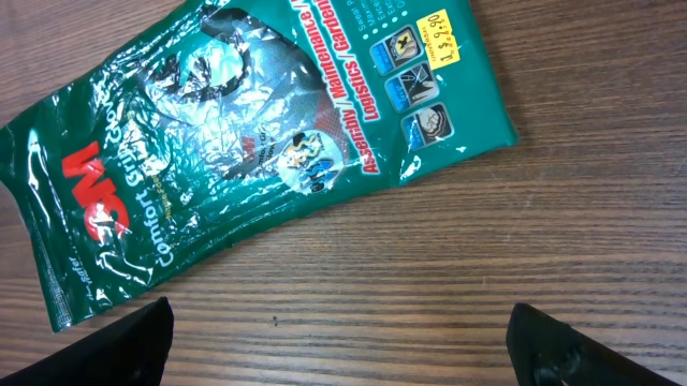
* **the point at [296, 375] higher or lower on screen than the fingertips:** Lower
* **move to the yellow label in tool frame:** Right 38 mm; up 74 mm; forward 81 mm
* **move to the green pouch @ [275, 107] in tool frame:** Left 31 mm; up 39 mm; forward 95 mm
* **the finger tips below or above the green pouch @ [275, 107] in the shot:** Below
